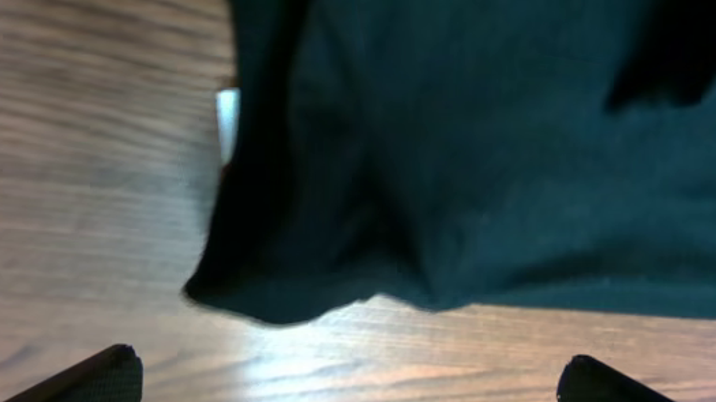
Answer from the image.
- Next target the black fabric at 450,183: what gripper-frame move gets the fingertips there in metres? Round it.
- right: 0.03 meters, up: 0.01 meters and forward: 0.07 meters
